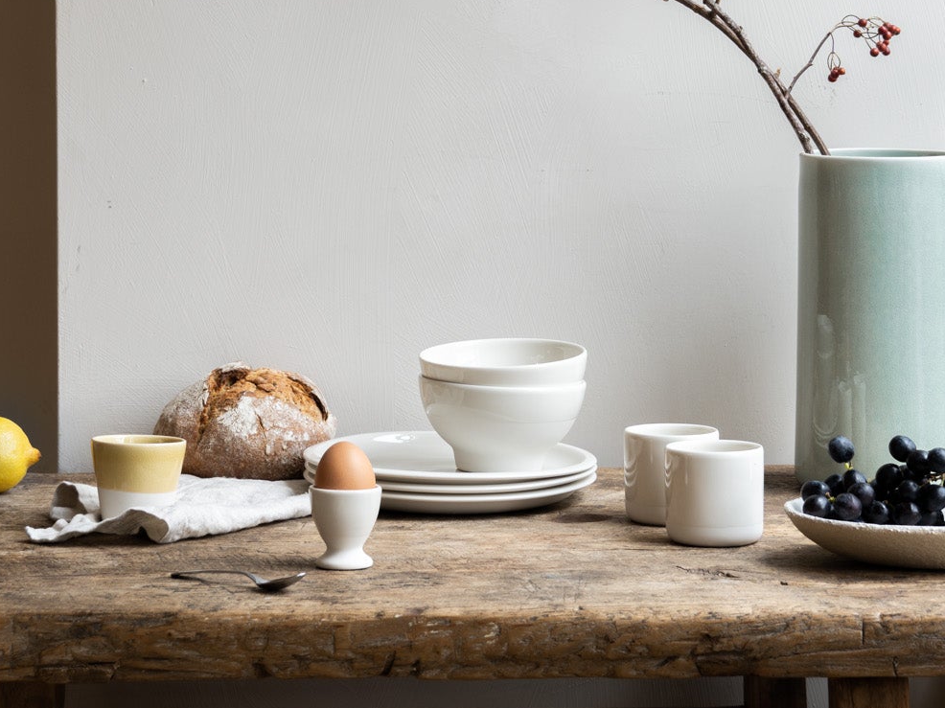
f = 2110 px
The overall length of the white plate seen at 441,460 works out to 0.22 m.
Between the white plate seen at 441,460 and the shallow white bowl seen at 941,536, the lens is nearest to the shallow white bowl.
